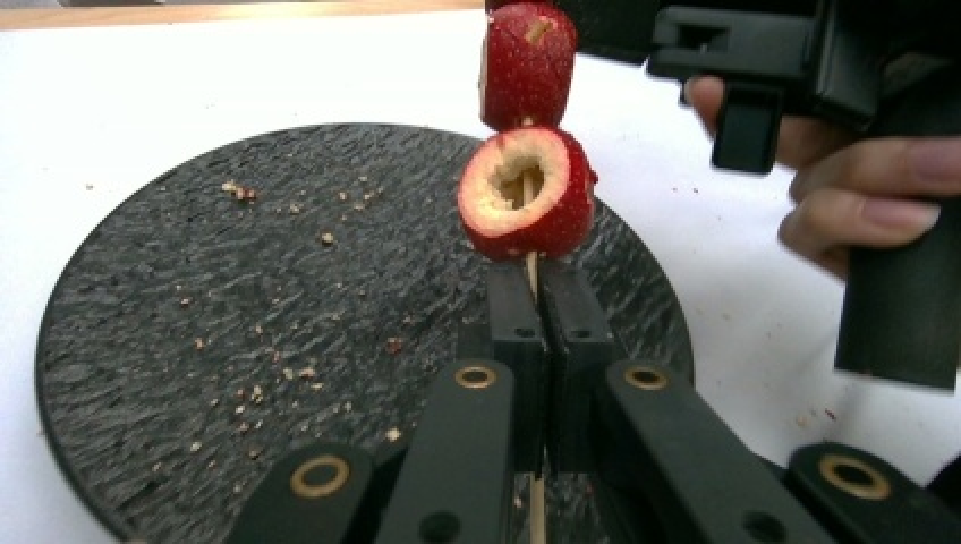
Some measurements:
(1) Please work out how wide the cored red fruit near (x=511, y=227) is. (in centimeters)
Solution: Close to 2.7cm.
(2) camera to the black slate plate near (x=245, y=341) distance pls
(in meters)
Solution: 0.157m or so.
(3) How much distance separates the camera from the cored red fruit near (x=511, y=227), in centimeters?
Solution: Roughly 9.7cm.
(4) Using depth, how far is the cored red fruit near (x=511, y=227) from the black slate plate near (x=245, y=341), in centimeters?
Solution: It's about 10.5cm.
